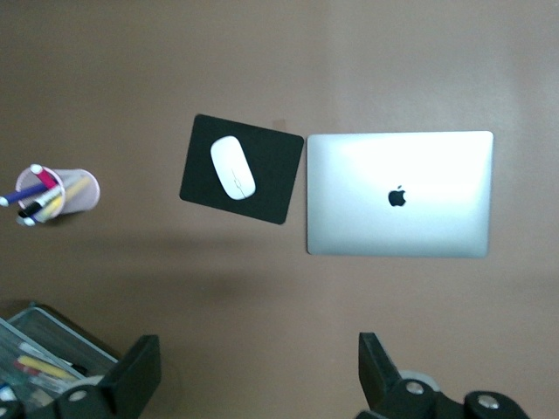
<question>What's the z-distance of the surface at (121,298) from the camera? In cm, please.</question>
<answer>about 67.8 centimeters</answer>
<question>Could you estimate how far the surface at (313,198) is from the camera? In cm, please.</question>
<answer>about 59.8 centimeters</answer>
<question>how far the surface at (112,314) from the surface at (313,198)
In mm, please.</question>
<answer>about 471 millimeters</answer>
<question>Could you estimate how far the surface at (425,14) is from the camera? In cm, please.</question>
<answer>about 55.0 centimeters</answer>
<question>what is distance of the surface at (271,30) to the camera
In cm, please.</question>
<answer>about 58.8 centimeters</answer>
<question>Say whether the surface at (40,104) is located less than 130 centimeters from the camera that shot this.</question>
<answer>yes</answer>
